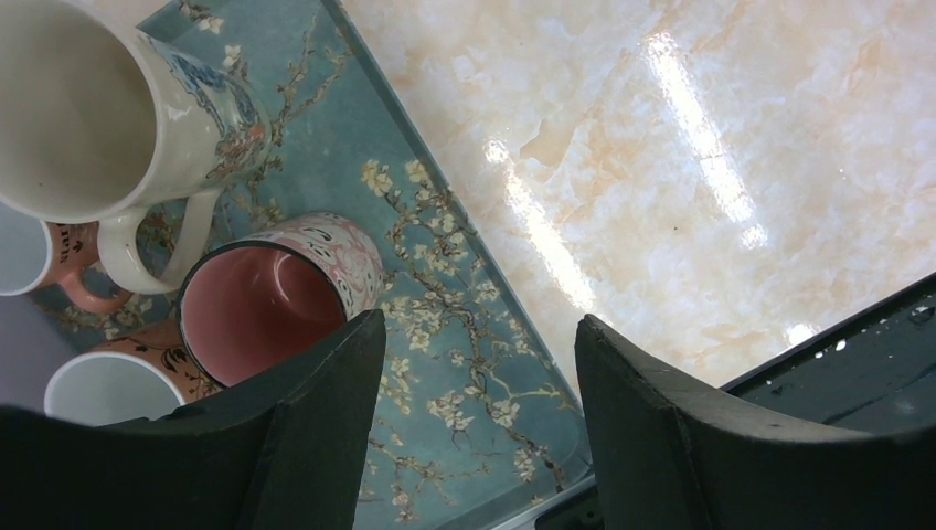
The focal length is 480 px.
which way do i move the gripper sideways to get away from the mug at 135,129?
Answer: Right.
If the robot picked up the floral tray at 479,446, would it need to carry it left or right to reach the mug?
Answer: Left.
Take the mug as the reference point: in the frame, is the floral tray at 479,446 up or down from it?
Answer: Down.
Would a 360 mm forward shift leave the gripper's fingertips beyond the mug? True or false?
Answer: True.
